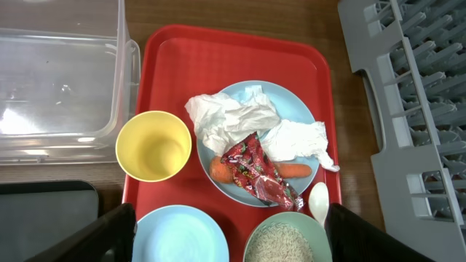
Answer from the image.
In the camera view, which way is the red tray at [199, 59] from the large pale blue plate at [293, 111]: left or right?
(A) right
(B) left
B
Tell me if the red shiny wrapper is on the right or left side of the gripper as shown in the photo.
(A) right
(B) left
A
Does the white napkin at [227, 118] need to move down or up in the image so that it reaches the red tray at [199, 59]?
(A) up
(B) down
A
Toward the red tray at [199, 59] in the image: is the red shiny wrapper moved up or down?
(A) up
(B) down
A
To head to the large pale blue plate at [293, 111], should the red shiny wrapper move down or up in the image?
(A) down
(B) up
B
